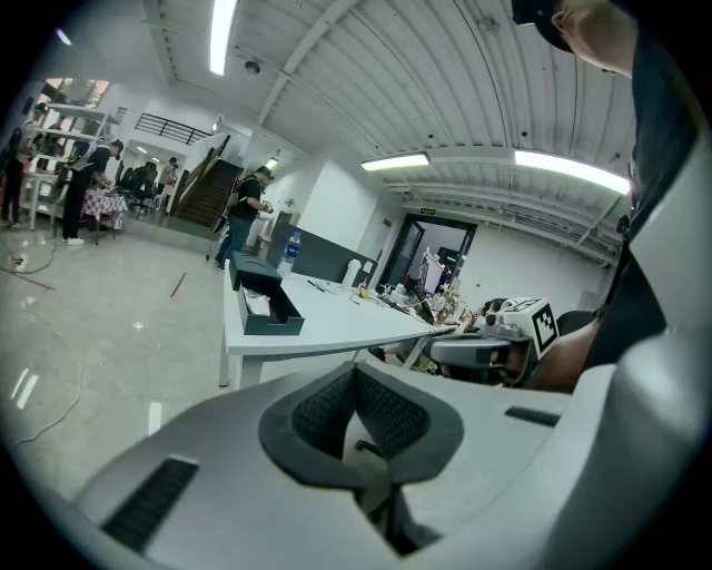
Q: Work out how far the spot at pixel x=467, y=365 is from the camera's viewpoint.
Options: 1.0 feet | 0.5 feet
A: 0.5 feet
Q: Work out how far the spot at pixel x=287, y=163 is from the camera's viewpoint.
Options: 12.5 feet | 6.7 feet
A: 12.5 feet
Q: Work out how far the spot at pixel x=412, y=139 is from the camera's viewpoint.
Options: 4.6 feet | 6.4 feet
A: 6.4 feet
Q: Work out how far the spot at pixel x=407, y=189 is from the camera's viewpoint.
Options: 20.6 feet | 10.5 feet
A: 10.5 feet
